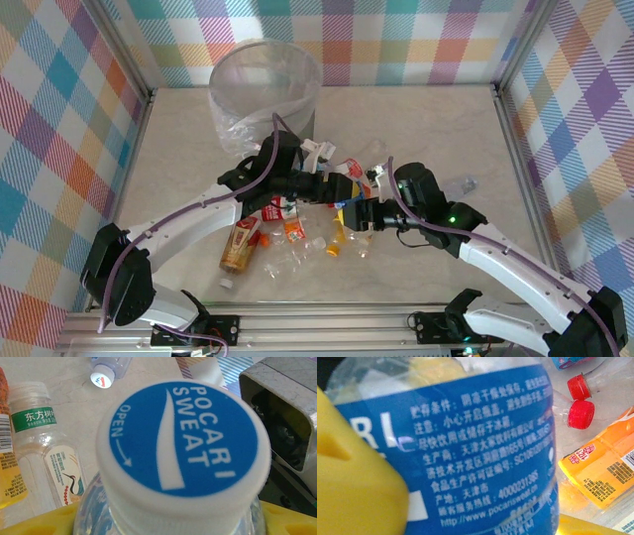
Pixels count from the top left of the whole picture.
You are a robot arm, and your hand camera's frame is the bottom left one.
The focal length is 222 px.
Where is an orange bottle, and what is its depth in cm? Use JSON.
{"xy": [2, 457], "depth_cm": 18.2}
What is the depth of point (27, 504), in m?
0.239
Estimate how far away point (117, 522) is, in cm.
6.1
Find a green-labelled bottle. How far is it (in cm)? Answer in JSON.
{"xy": [43, 446], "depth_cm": 21.6}
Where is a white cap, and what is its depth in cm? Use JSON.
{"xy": [103, 377], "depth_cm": 31.9}
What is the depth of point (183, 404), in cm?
6.4
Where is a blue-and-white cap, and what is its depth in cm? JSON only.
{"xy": [181, 444], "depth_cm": 5.4}
